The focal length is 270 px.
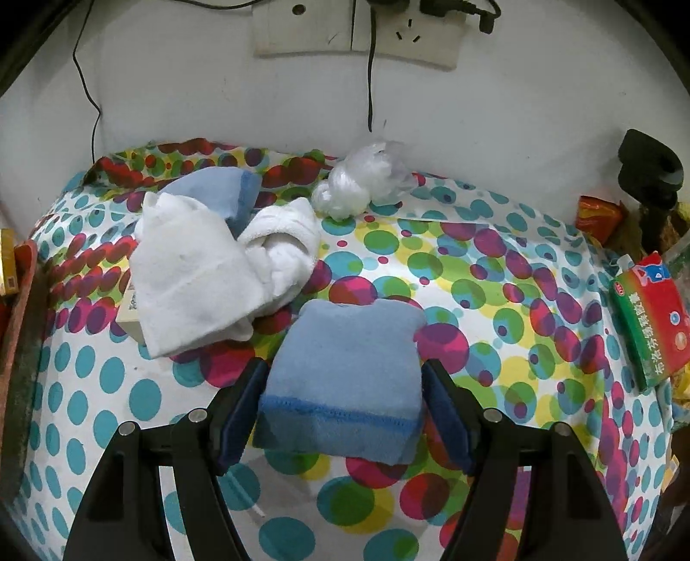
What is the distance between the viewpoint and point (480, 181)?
0.221 metres

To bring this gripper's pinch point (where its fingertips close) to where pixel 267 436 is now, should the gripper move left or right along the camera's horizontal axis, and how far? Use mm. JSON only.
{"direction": "left", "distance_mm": 32}

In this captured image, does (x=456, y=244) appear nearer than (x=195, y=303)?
No

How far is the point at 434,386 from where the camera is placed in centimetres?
9.4

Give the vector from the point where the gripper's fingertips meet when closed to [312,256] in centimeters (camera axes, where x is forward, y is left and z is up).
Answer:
(0.8, 1.9, 5.4)

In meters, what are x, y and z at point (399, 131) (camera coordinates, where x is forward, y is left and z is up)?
(0.201, -0.047, 0.140)

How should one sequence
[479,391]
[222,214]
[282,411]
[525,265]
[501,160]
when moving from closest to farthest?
[282,411] < [479,391] < [222,214] < [525,265] < [501,160]

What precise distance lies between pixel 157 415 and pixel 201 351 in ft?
0.146

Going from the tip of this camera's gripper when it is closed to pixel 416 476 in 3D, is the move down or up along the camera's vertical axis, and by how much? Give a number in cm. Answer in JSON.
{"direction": "down", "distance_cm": 4.5}

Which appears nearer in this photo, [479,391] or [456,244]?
[479,391]

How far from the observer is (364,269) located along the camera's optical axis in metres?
0.161

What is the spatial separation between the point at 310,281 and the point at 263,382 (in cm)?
7.2

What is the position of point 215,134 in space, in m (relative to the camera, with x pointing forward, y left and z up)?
(0.218, 0.136, 0.163)

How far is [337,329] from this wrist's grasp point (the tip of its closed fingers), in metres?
0.036

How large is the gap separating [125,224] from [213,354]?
18.4 cm

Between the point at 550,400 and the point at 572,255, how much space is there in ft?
0.524

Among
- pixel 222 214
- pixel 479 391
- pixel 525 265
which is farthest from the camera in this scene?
pixel 525 265

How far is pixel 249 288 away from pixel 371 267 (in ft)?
0.282

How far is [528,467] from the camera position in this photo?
9.0 centimetres

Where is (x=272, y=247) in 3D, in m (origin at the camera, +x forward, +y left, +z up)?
(0.126, 0.036, 0.021)

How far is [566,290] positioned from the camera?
0.160 meters

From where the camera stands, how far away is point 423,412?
0.303 ft

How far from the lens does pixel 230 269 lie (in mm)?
93

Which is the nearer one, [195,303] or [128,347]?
[195,303]

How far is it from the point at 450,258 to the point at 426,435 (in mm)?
116

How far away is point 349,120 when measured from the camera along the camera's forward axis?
0.200m

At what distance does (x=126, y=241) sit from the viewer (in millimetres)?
170
